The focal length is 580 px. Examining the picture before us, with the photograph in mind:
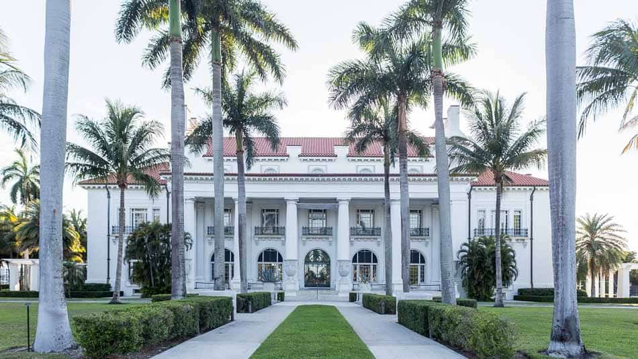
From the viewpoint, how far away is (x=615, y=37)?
18828mm

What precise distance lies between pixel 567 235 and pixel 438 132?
8.16 metres

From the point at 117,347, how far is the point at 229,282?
36.8 m

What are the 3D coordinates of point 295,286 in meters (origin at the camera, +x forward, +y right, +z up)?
(44.03, -1.80, -8.10)

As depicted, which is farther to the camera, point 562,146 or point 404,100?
point 404,100

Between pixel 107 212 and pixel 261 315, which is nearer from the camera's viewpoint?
pixel 261 315

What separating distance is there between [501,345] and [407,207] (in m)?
15.7

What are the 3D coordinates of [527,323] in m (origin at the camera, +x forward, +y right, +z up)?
(19.97, 7.15, -4.94)

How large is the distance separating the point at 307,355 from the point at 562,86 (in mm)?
7293

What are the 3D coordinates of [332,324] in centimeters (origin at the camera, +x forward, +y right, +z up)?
(1928, 43, -479)

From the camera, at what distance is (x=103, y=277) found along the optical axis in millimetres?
46844

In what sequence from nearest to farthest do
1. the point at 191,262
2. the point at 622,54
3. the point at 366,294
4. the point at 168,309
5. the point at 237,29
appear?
the point at 168,309 < the point at 622,54 < the point at 237,29 < the point at 366,294 < the point at 191,262

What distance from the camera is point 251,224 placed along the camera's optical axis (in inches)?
1932

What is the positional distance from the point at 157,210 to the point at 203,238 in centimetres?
445

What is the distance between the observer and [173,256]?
59.4 feet

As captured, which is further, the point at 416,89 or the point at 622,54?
the point at 416,89

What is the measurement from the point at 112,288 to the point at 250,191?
13526 mm

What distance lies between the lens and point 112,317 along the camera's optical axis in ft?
33.9

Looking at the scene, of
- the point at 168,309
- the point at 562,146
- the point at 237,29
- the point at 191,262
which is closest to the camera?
the point at 562,146

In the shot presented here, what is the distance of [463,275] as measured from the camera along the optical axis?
42500mm

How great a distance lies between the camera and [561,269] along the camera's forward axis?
11.0 meters

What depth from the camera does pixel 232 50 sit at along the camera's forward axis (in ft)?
88.5

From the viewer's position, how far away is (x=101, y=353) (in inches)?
401
